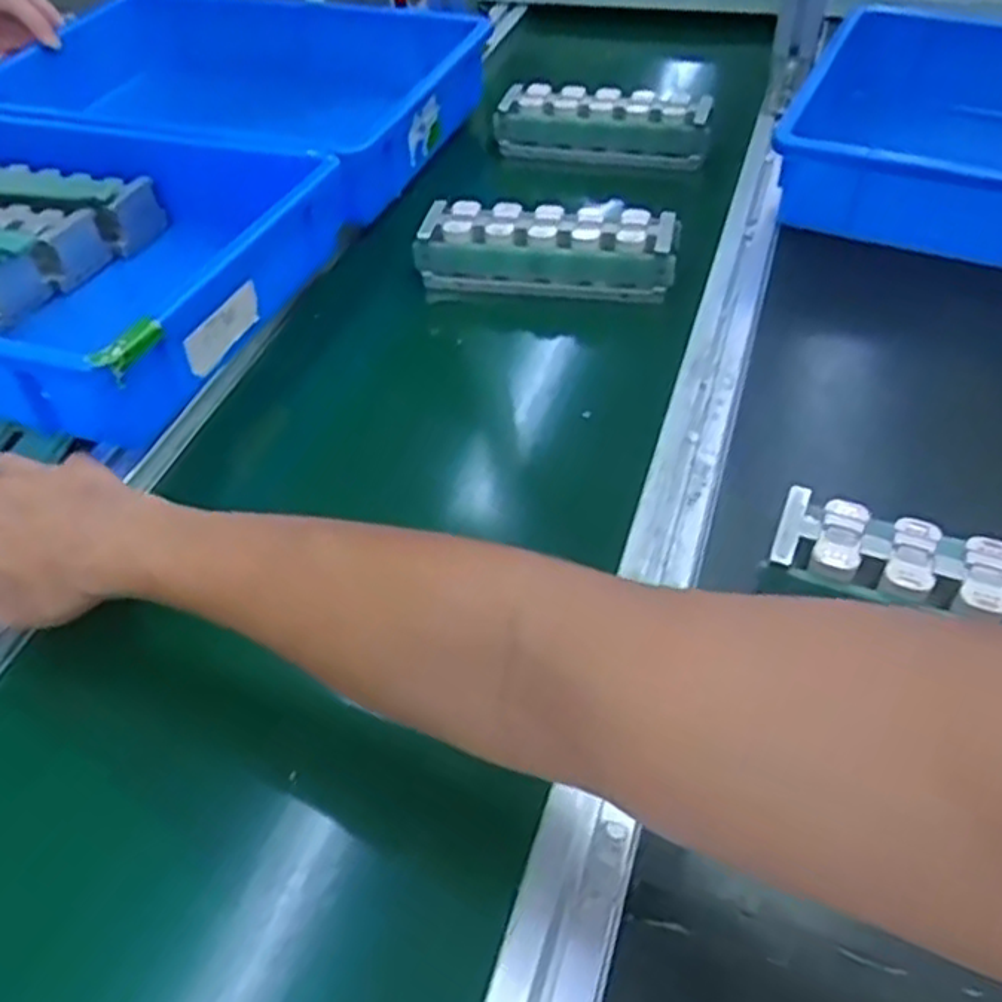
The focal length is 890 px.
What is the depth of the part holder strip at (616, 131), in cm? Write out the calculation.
Opposite edges: (491, 117), (709, 134)
True size ≈ 20.1 cm
Size in the image = sqrt((709 - 491)^2 + (134 - 117)^2) = 219 px
Distance = focal length * true size / size in the image = 890 * 20.1 / 219 = 81.7 cm
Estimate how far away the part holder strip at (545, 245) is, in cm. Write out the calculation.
Opposite edges: (414, 240), (676, 253)
True size ≈ 20.1 cm
Size in the image = sqrt((676 - 414)^2 + (253 - 240)^2) = 262 px
Distance = focal length * true size / size in the image = 890 * 20.1 / 262 = 68.3 cm
